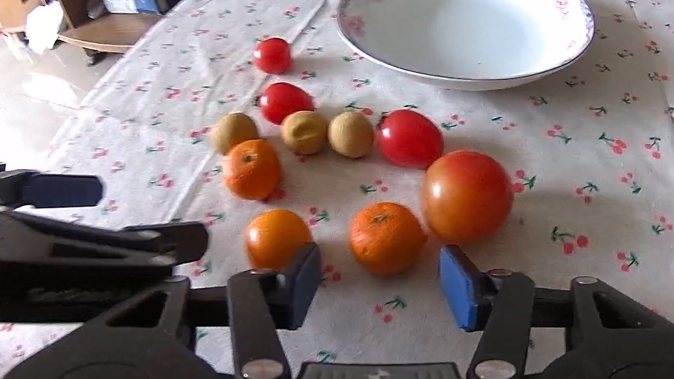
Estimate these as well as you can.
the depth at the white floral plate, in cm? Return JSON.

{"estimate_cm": 29.0}

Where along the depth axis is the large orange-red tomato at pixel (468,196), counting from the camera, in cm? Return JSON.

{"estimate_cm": 15.9}

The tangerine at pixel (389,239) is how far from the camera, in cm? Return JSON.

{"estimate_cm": 16.1}

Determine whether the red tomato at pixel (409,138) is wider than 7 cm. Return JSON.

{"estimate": false}

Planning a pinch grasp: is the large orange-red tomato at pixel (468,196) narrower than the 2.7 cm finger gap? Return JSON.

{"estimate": false}

